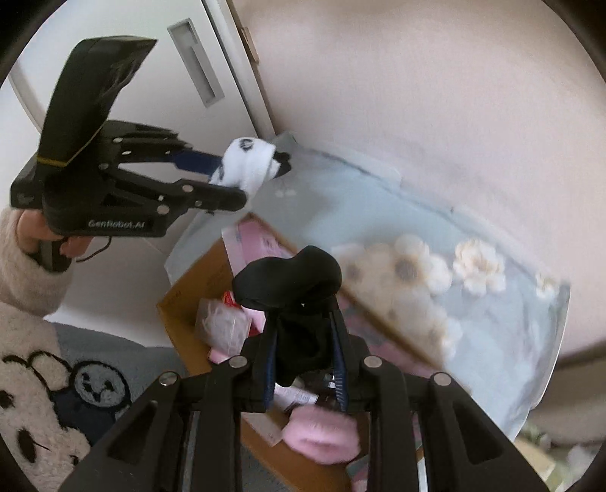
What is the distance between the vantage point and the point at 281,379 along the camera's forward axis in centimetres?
9.9

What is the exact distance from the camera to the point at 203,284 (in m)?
0.326

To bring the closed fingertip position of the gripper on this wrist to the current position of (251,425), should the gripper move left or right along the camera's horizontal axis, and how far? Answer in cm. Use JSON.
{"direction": "left", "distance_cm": 5.4}

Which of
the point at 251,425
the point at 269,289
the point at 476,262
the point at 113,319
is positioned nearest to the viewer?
the point at 269,289

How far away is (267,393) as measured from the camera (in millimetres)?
66

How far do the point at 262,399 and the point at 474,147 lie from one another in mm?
324

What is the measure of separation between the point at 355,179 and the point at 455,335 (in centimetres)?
30.8

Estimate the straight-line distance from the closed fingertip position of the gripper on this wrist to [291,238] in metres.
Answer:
0.252

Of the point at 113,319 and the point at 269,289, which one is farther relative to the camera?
the point at 113,319

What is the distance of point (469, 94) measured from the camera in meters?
0.162

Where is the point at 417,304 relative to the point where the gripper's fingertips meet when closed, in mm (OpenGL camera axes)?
(152, -27, -149)

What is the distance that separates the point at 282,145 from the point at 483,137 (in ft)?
1.393

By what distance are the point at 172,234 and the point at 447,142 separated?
21.90 inches

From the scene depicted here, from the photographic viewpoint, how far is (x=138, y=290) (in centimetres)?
48.6

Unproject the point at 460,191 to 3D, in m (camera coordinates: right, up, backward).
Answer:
(0.228, 0.094, -0.269)

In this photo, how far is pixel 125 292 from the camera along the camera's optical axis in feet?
1.506

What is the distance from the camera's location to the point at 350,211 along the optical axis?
37.2cm

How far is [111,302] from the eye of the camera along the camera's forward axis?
436mm

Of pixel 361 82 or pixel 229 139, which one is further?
pixel 229 139

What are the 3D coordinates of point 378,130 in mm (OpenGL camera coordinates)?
(119, 198, -313)

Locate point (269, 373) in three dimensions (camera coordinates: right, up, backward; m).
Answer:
(-0.011, -0.041, -0.074)

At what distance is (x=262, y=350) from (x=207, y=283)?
0.278 metres

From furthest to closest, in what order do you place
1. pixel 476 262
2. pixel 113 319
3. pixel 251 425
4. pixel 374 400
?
pixel 113 319, pixel 476 262, pixel 251 425, pixel 374 400

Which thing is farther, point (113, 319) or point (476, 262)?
point (113, 319)

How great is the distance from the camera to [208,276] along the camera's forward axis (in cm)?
32.8

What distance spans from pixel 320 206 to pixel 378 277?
15.9cm

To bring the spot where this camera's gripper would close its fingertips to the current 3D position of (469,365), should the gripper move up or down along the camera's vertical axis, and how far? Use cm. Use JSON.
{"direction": "down", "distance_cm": 10.4}
